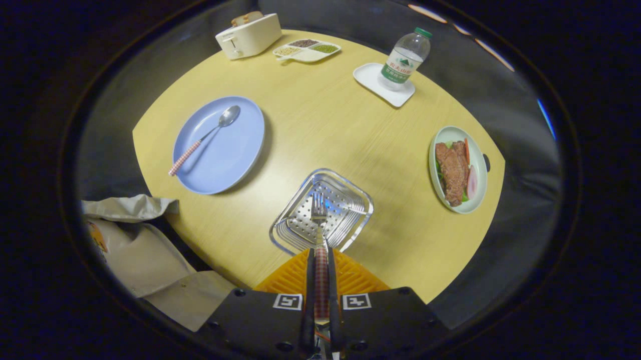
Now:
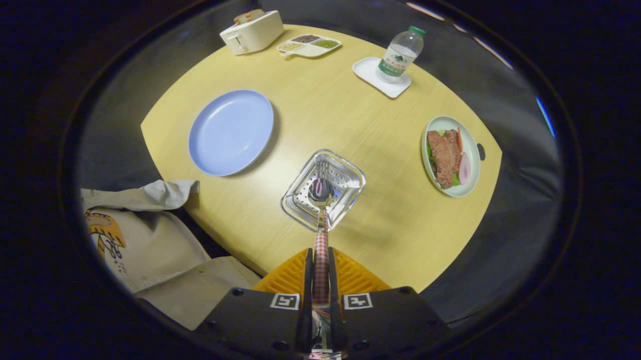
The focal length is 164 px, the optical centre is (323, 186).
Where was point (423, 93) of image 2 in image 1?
[428, 102]
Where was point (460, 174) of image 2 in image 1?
[469, 188]
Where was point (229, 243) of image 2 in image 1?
[217, 263]
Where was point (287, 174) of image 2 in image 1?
[280, 194]
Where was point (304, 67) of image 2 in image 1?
[301, 73]
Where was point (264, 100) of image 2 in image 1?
[255, 109]
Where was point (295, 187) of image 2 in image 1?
[288, 211]
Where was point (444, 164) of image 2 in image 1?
[454, 180]
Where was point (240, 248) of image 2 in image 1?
[230, 269]
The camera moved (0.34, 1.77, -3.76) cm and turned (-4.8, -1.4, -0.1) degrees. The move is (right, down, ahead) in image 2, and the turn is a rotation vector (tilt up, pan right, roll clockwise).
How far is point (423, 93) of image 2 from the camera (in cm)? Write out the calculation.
Match in image 1: (428, 102)
Lens distortion: too large to triangulate
Depth by eye ≈ 30.0 cm
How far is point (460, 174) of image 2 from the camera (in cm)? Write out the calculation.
Match in image 1: (469, 188)
Lens distortion: too large to triangulate
Depth by eye ≈ 28.5 cm
